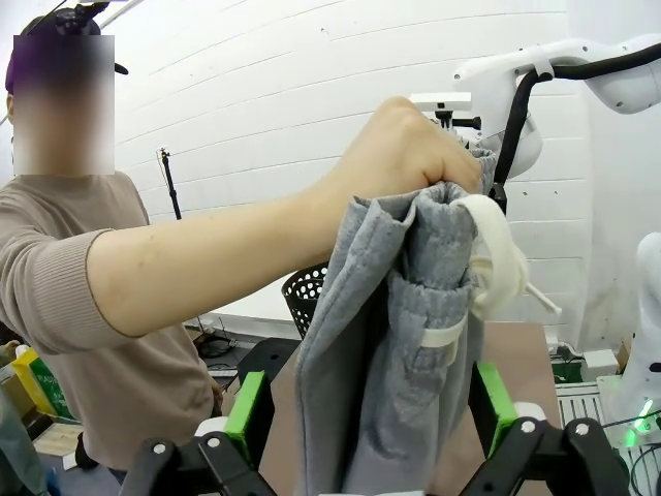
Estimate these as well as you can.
Operator: between point <631, 382> and point <415, 71> which is further from camera
Tell me briefly.
Robot: The farther one is point <415, 71>.
Operator: between point <129, 22> and point <513, 206> which is further from camera
Tell me briefly.
Robot: The farther one is point <129, 22>.
Operator: between point <217, 72> and point <588, 402> which is further from camera
Tell me briefly.
Robot: The farther one is point <217, 72>.
Operator: Kindly provide the distance between point <631, 382> and point <129, 22>. [m] Tell me briefly.
Robot: About 2.96 meters apart.
Operator: Say whether point <562, 62> is located less than 0.6 meters from the camera that shot this. Return a boolean.
Robot: True
